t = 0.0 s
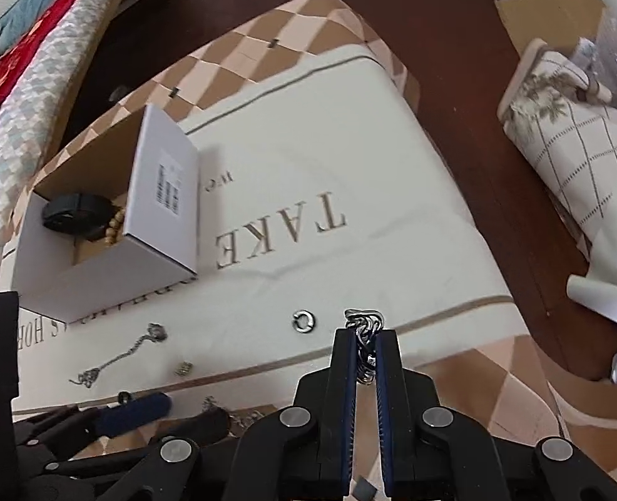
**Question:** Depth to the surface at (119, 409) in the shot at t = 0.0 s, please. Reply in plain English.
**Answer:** Its depth is about 20.6 centimetres.

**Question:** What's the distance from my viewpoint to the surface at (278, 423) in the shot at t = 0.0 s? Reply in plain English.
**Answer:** Approximately 7.8 centimetres.

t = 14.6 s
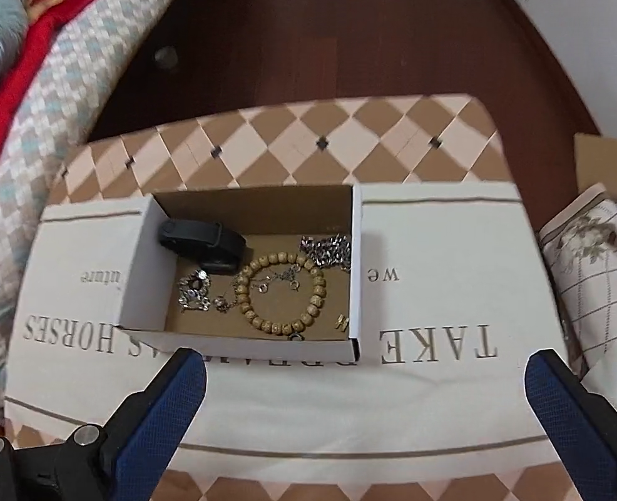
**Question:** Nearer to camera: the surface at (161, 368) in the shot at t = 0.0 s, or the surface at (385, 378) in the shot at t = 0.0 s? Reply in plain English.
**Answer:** Looks like the surface at (385, 378) in the shot at t = 0.0 s.

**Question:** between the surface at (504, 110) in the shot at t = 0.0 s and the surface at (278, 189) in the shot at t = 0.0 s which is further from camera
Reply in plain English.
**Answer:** the surface at (504, 110) in the shot at t = 0.0 s

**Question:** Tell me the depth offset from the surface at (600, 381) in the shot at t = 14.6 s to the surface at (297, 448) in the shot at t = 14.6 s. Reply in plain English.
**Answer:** Something like -19.7 centimetres.

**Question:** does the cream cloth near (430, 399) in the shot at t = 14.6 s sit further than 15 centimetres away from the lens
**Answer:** yes

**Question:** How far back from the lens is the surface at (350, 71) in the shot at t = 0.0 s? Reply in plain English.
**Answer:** It's roughly 29.2 centimetres from the lens.

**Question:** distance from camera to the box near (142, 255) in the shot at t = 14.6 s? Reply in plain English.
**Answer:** 29.8 centimetres, roughly.

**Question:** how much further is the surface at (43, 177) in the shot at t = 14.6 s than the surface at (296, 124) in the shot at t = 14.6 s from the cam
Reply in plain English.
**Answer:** 6.9 centimetres more distance.

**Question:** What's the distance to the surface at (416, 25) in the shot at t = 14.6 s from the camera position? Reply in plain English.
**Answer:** 122.1 centimetres or so.

